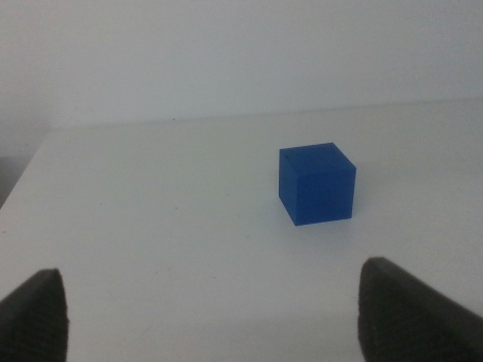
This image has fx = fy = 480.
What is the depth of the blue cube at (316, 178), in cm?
42.4
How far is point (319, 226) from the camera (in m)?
0.416
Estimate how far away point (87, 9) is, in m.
0.568
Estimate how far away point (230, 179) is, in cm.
50.0
